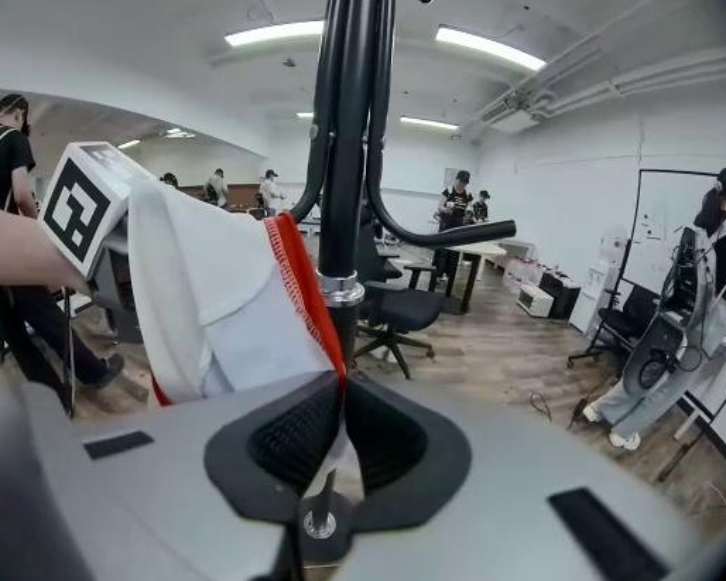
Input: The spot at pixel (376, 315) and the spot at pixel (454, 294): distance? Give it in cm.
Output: around 186.4 cm
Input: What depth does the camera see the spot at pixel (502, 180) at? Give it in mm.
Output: around 3818 mm
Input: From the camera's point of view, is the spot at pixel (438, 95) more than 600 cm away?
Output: no
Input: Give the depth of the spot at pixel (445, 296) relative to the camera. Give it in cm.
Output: around 266.3 cm
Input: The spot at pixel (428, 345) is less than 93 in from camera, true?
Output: yes
